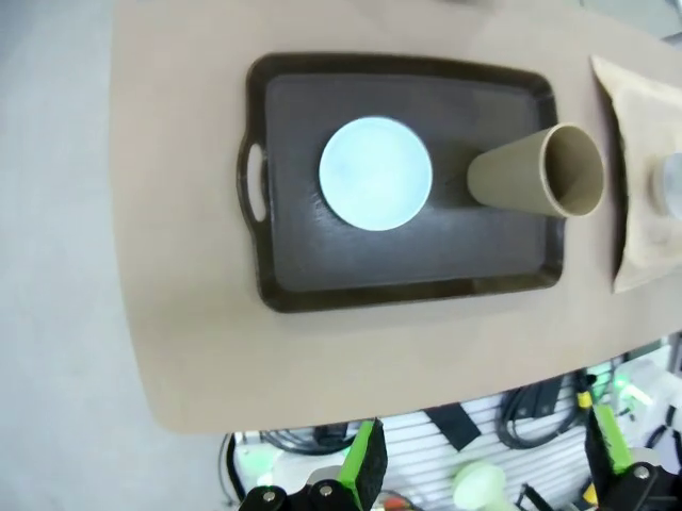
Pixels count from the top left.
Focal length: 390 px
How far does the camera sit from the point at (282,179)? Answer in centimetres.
The camera is 33.3 centimetres from the point at (282,179).

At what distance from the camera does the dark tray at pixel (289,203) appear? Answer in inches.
That's 13.3 inches.

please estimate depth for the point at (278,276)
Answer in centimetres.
It's roughly 34.5 centimetres from the lens.

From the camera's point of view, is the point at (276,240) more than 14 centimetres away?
yes

